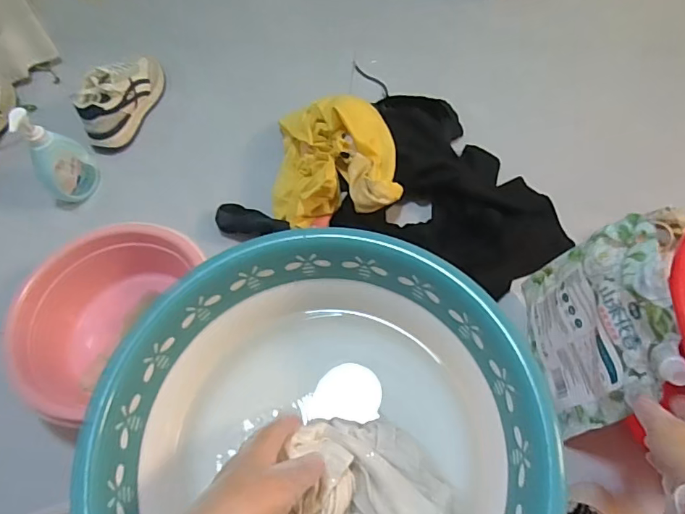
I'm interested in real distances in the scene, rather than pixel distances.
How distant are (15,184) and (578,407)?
118.5cm

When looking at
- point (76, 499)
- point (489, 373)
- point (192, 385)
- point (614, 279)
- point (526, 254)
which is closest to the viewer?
point (76, 499)

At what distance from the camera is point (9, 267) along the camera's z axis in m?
1.060

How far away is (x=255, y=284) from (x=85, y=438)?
0.196m

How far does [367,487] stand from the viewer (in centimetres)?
43.0

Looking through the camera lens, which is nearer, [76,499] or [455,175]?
[76,499]

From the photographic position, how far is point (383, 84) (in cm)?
111.0

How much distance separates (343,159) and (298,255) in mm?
454

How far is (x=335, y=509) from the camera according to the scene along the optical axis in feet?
1.374

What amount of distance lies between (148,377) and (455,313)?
0.287 metres

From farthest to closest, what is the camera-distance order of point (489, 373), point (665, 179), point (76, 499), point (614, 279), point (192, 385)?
point (665, 179), point (614, 279), point (192, 385), point (489, 373), point (76, 499)

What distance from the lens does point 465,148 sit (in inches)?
38.21

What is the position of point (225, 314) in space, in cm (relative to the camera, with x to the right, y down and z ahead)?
(-12.2, 6.0, 50.9)

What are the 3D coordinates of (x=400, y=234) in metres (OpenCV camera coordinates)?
(0.104, -0.041, 0.877)

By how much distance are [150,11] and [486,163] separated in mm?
1137

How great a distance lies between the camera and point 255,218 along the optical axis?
91.7 cm

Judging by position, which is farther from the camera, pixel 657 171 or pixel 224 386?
pixel 657 171

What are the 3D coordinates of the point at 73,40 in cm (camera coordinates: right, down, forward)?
(-69.4, -56.0, 125.7)

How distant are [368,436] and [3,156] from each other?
1057 millimetres

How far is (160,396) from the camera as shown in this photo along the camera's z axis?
0.488 metres

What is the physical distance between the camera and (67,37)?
1.253 meters

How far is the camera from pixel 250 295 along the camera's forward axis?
50.7cm

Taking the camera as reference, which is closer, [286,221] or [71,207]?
[286,221]
